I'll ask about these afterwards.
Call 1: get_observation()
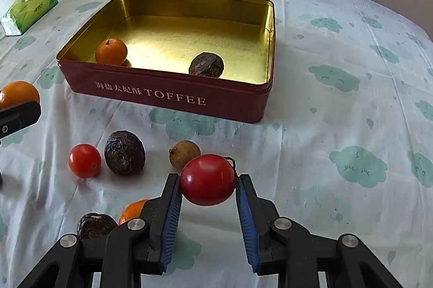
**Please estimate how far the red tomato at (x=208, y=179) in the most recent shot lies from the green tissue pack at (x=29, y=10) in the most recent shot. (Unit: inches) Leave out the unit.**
21.5

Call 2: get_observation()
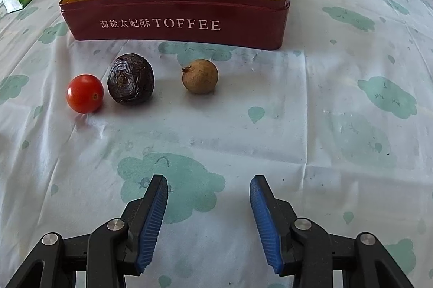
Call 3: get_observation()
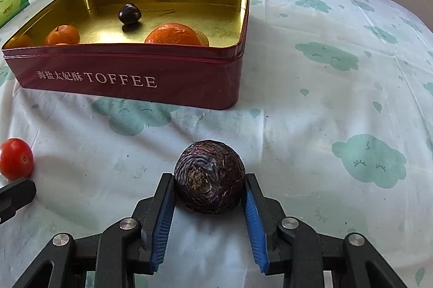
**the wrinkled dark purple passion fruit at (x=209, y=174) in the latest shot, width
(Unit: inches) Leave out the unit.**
1.4

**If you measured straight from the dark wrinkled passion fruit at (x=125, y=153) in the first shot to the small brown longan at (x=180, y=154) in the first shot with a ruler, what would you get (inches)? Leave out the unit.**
1.8

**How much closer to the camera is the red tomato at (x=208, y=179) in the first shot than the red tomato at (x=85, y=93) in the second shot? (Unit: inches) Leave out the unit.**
1.8

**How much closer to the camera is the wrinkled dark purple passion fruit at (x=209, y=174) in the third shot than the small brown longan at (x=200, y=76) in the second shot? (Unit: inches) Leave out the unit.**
1.9

